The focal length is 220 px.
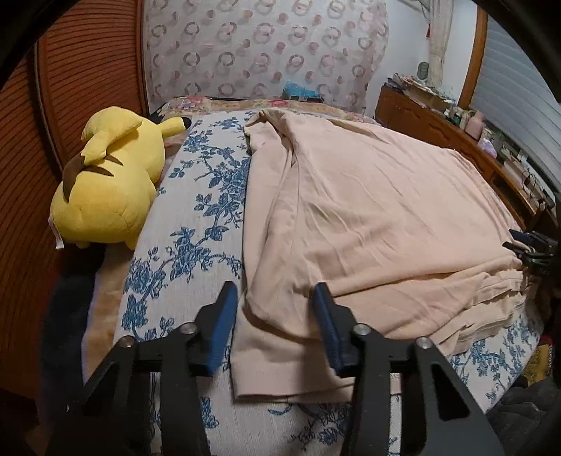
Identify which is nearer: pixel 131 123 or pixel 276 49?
pixel 131 123

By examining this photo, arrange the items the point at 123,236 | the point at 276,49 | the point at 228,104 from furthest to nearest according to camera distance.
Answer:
the point at 276,49, the point at 228,104, the point at 123,236

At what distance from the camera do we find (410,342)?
6.7cm

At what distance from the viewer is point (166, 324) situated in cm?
10.6

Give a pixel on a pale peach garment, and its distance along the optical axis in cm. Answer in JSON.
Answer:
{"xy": [368, 210], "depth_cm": 16.6}

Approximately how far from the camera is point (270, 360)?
98mm

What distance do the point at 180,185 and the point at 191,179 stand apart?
0.042ft

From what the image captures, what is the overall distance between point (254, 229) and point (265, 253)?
0.027 m

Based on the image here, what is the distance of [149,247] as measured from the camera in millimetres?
138

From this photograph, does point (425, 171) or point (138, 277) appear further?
point (425, 171)

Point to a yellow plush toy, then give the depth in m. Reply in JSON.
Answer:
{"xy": [108, 175], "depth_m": 0.309}

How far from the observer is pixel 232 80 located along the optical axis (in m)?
1.540

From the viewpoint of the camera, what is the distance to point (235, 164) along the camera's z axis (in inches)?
8.39

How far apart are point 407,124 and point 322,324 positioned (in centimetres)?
206.0

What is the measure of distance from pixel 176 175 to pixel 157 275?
0.112 meters

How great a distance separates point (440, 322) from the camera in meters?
0.108

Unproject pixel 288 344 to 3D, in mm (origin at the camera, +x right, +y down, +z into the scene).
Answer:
(7, 55, 102)

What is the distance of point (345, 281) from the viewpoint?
124mm

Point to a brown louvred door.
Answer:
[87, 70]

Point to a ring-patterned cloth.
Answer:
(262, 52)

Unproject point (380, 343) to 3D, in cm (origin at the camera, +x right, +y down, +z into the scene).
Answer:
(3.8, 3.9, 6.6)
